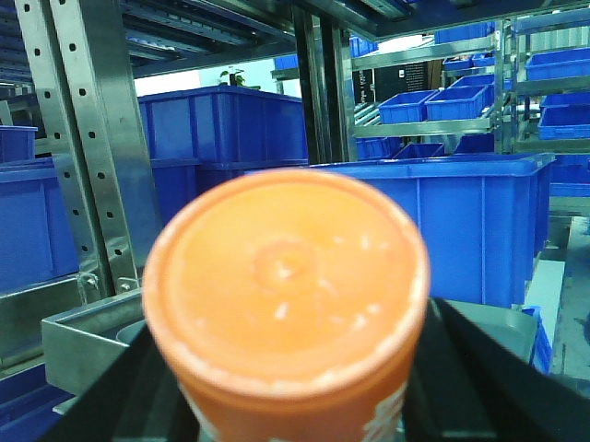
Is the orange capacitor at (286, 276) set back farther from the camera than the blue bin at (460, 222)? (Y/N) N
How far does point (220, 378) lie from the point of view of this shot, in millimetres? about 69 mm
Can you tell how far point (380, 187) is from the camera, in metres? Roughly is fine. about 0.53 m
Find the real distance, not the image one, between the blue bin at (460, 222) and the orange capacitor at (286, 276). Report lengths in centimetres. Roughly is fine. about 45 cm
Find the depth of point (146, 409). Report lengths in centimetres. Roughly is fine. about 8 cm
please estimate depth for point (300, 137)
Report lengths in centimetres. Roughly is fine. about 110 cm
